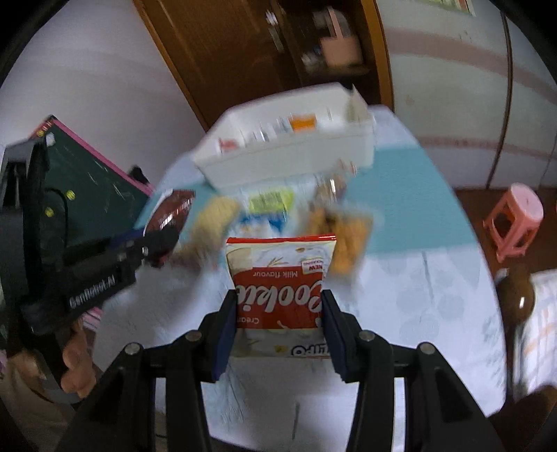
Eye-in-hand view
Point [131, 227] closer than 0.3 metres to the lens? Answer yes or no.
no
Which one is closer up, point [192, 209] or point [314, 246]?
point [314, 246]
Say the depth of point [207, 201]. (in metres) A rough figure will do. Just the number.
0.39
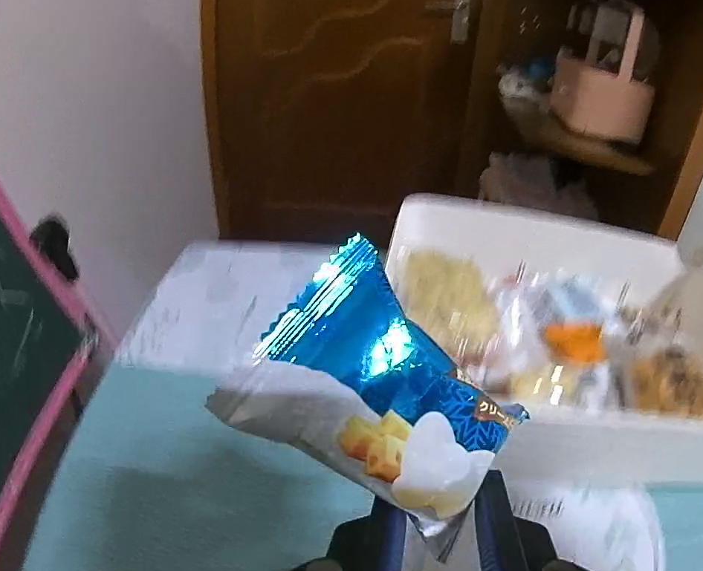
Point [165, 465] closer than 0.6 metres to the lens? Answer yes or no.
yes
Which one is closer up, point [282, 211] or point [601, 454]?
point [601, 454]
Say the depth of point [53, 317]. (in metres) A rough figure will do. Just the number.
0.53
